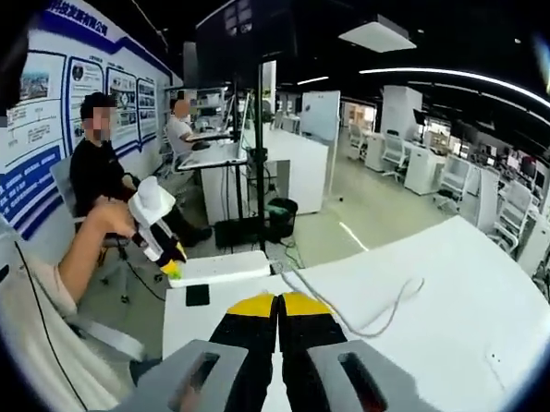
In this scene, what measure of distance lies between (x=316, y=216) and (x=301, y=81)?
415.3 cm

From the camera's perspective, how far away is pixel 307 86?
447.4 cm

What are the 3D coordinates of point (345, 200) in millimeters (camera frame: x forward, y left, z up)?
(2420, -912, 66)

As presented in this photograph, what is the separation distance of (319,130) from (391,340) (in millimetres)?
2333

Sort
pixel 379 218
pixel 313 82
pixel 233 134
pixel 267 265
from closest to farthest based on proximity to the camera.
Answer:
1. pixel 267 265
2. pixel 233 134
3. pixel 379 218
4. pixel 313 82

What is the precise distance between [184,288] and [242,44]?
79.1 cm

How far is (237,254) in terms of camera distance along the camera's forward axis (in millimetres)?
444

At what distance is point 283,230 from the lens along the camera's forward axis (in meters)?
1.69

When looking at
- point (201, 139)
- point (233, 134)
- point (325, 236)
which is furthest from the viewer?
point (325, 236)

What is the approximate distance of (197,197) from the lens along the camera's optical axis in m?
2.44

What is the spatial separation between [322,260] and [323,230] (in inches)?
16.73

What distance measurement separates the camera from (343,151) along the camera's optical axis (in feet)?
17.21

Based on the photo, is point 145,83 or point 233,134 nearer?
point 233,134

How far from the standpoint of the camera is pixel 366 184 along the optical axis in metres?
3.00

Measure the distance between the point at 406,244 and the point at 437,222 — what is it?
7.703ft

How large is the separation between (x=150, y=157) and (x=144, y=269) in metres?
2.53

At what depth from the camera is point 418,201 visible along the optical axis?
2.49 m

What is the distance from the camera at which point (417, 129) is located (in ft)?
14.89

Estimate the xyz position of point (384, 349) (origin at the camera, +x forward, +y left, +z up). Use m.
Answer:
(0.226, -0.186, -0.248)

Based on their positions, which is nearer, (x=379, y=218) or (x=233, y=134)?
(x=233, y=134)

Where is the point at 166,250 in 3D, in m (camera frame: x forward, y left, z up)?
(0.350, 0.223, -0.092)

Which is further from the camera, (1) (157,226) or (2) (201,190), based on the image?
(2) (201,190)

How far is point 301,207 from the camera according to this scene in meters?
2.03
